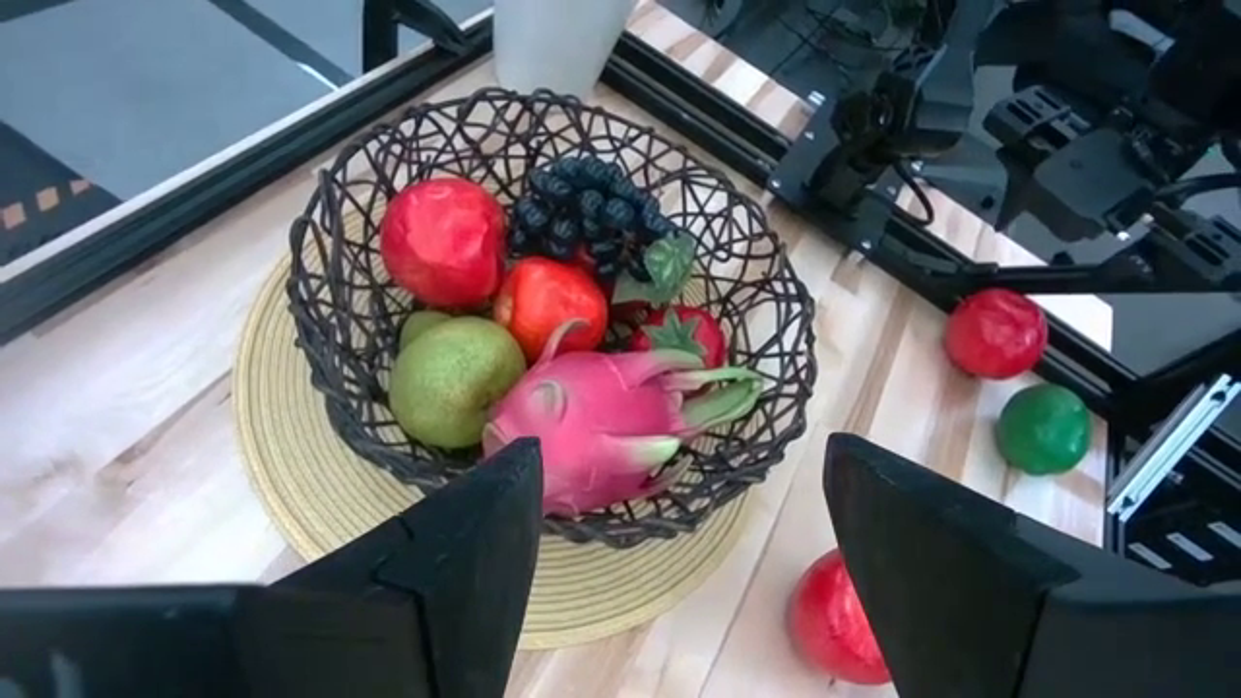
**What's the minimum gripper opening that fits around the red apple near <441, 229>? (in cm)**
The red apple near <441, 229>: about 7 cm.

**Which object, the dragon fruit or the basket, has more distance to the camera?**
I'd go with the basket.

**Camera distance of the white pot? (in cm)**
I'd say 52 cm.

